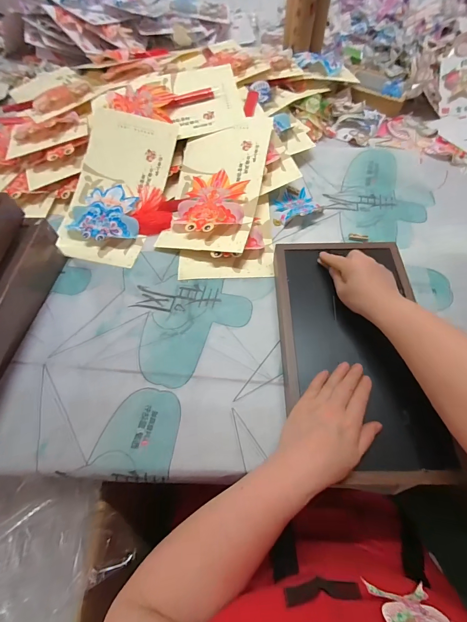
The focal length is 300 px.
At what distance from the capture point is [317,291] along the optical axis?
1.534 feet

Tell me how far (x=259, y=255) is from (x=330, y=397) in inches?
11.40

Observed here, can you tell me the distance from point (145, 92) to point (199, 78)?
122 mm

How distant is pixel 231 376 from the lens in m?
0.44

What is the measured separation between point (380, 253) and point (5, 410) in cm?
62.3

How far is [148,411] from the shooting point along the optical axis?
421mm

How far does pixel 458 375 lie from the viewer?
1.009 feet

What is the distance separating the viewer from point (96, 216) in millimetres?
574

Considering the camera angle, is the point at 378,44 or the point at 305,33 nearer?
the point at 305,33

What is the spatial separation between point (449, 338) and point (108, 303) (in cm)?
48.3

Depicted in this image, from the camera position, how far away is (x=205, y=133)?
0.63 metres

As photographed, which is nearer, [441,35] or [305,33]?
[305,33]

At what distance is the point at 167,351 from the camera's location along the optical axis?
462 mm

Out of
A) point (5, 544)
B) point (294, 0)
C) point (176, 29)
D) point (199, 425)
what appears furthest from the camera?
point (176, 29)

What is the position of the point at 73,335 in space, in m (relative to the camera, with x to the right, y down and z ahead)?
(-0.257, 0.039, 0.481)

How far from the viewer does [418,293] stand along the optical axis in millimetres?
507

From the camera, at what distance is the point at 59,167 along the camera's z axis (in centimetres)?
63.2

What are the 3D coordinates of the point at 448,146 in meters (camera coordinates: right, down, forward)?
(0.507, -0.388, 0.706)

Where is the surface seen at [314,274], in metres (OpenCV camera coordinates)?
(0.130, -0.058, 0.478)

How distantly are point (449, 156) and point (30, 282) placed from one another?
35.04 inches

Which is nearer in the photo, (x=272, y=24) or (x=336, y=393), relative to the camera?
(x=336, y=393)

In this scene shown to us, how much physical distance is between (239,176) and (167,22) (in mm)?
697

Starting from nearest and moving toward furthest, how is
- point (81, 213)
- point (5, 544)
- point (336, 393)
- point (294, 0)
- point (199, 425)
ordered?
point (336, 393) → point (199, 425) → point (5, 544) → point (81, 213) → point (294, 0)
